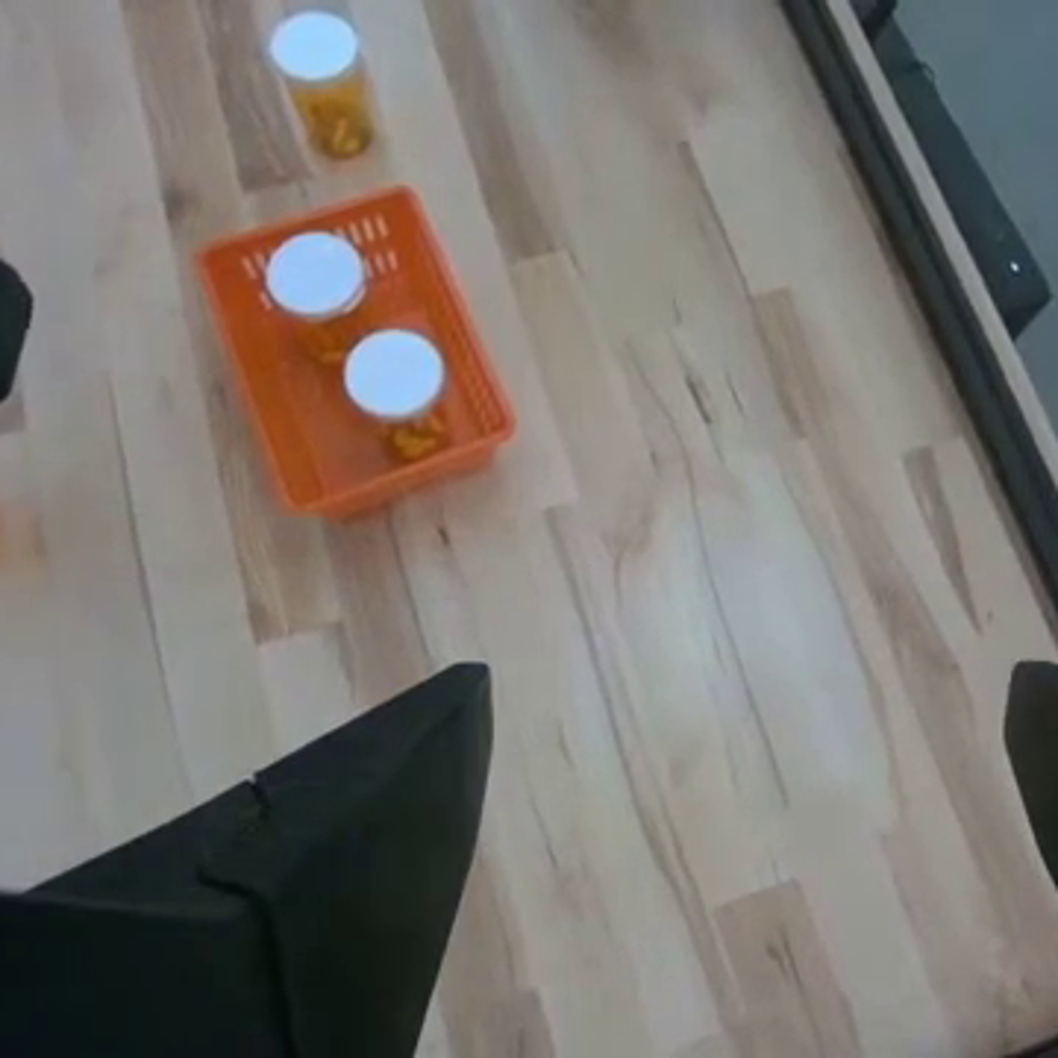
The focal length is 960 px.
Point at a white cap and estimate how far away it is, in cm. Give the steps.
Position in the image: (395, 365)
Edges: (345, 374), (445, 374)
Size in pixels = 445 - 345 = 100 px
True size ~ 4.6 cm
Distance = focal length * true size / size in pixels = 960 * 4.6 / 100 = 44.2 cm
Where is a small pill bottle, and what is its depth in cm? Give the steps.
Position in the image: (336, 107)
Edges: (291, 101), (363, 66)
Size in pixels = sqrt((363 - 291)**2 + (101 - 66)**2) = 80 px
True size ~ 4.3 cm
Distance = focal length * true size / size in pixels = 960 * 4.3 / 80 = 51.6 cm
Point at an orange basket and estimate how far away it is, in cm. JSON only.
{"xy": [321, 465], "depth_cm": 49.8}
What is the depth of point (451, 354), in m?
0.489
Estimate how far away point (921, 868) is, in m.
0.466
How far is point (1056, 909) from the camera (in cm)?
46.5
